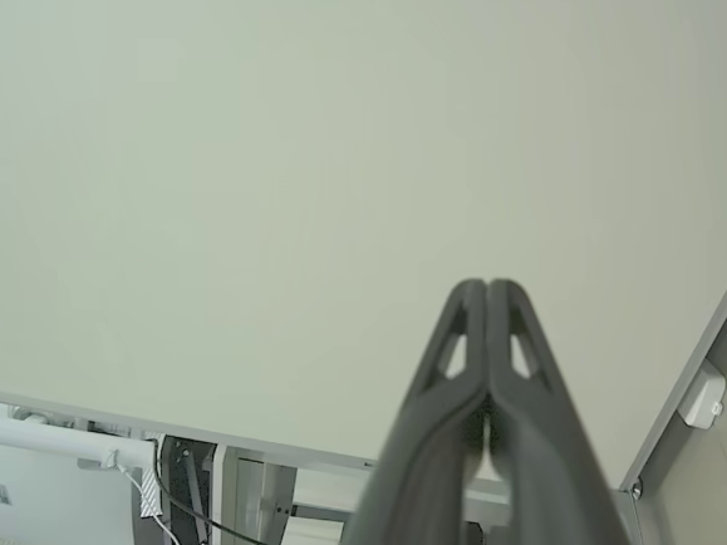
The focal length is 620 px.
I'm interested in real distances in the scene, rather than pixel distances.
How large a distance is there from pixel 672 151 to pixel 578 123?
12.3cm

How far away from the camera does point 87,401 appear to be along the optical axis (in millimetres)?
1043

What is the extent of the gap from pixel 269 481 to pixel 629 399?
2.704 ft

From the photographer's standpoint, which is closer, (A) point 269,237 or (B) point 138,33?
(B) point 138,33

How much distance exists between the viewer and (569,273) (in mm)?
794

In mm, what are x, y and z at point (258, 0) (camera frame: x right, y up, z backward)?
(-110, 289, -680)

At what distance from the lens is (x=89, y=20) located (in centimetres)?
72.2

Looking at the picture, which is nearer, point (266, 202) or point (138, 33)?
point (138, 33)

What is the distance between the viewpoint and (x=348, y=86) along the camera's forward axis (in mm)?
711

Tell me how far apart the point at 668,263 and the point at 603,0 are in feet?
1.153

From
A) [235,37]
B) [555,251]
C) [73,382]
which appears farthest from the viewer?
[73,382]

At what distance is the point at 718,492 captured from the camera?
82.2 cm

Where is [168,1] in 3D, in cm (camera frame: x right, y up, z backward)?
(-20.4, 28.8, -69.7)

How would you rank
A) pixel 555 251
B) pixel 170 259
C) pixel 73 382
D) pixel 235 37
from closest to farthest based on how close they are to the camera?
1. pixel 235 37
2. pixel 555 251
3. pixel 170 259
4. pixel 73 382

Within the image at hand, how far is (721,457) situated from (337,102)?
742mm

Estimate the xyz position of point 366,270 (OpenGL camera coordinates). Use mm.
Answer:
(4, 3, -840)

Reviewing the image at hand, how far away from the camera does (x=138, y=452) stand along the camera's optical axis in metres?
1.221

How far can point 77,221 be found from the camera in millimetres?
867

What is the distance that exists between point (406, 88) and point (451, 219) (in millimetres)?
174

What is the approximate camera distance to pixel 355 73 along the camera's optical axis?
0.703m

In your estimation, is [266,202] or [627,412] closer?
[266,202]

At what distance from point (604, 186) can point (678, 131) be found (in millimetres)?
109

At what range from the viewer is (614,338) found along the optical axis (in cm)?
83.8
